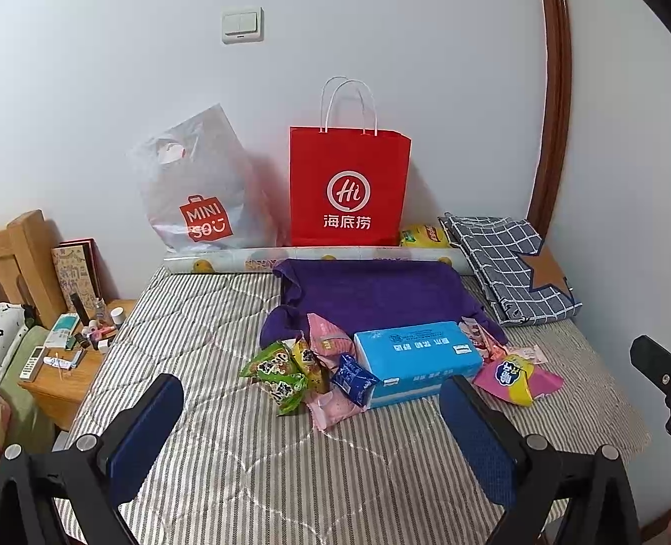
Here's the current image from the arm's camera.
**Question:** How far is the surface at (443, 434) from me, looking through this camera in cm? Round it. Number only.
**Answer:** 31

**Question:** Compared to the surface at (489, 360), how much farther from the lens is the surface at (55, 234) in cm? Round it. Number only.
**Answer:** 22

**Question:** How far would I have to move to get from the surface at (55, 234) to the surface at (254, 256) in a straight line in cm? Round it. Number only.
**Answer:** 68

**Question:** Report the point-to-point distance between the surface at (198, 171) and the surface at (252, 244). (in cm) Round it. Number only.
**Answer:** 18

**Question:** Where along the depth axis is the surface at (412, 41), counting from the camera in cm? Round it. Number only.
**Answer:** 53

**Question:** From this vantage point, how far off is the surface at (252, 244) in cm? Round it. Number only.
**Answer:** 59

